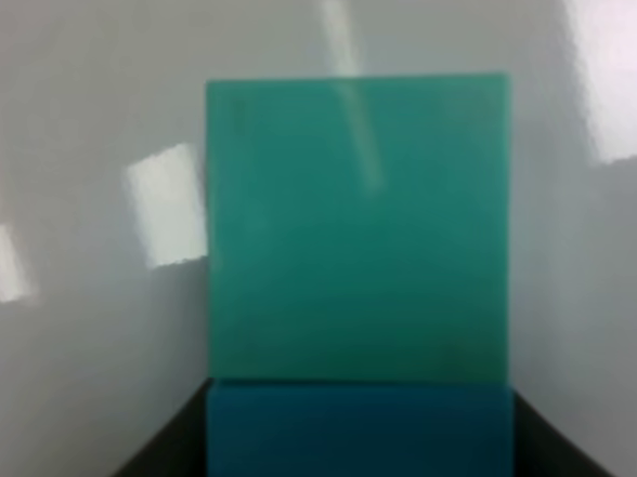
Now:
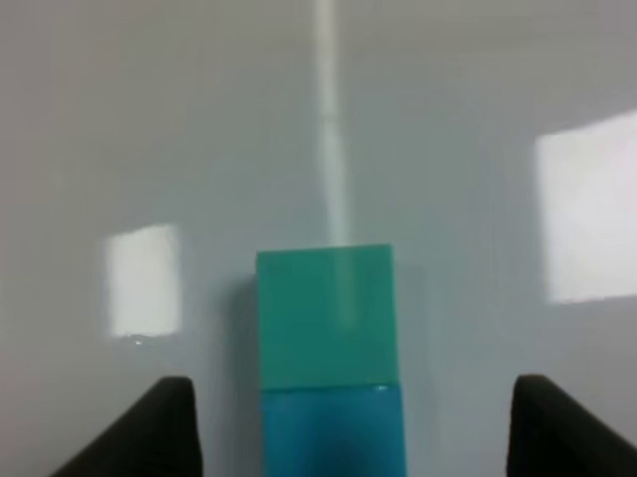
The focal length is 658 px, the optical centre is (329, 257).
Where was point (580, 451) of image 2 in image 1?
on the gripper
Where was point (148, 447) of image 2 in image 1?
on the gripper
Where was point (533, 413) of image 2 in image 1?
on the gripper
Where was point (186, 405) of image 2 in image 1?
on the gripper
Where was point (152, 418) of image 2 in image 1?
on the gripper
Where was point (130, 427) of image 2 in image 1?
on the gripper
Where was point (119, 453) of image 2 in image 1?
on the gripper
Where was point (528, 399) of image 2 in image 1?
on the gripper
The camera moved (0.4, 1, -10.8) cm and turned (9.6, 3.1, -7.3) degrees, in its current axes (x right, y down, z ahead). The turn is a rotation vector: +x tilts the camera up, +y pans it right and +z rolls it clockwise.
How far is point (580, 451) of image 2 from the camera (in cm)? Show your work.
Match in image 1: it moves with the camera, so can't triangulate
Estimated depth ≈ 9.1 cm
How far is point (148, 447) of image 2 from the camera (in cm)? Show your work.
Match in image 1: it moves with the camera, so can't triangulate
Estimated depth ≈ 9.4 cm
